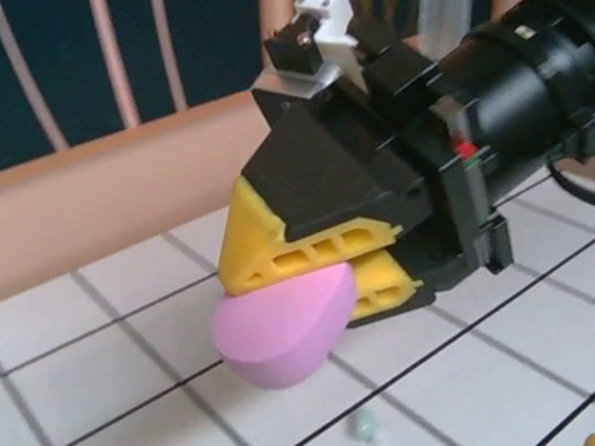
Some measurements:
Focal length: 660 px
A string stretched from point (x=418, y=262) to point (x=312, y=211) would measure 2.2 in.
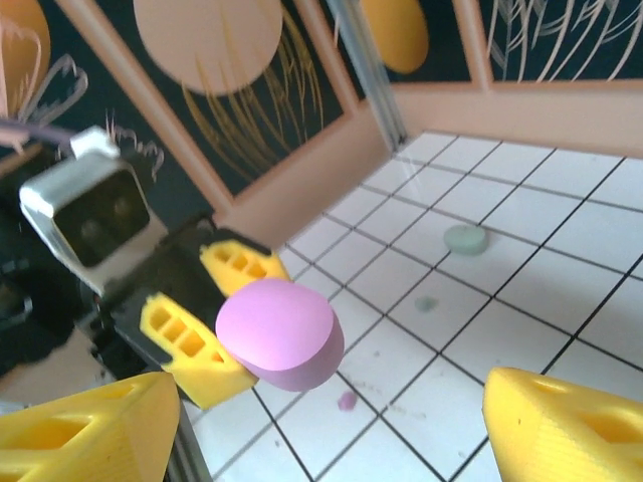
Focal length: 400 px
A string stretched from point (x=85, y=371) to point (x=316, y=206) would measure 21.5 in.
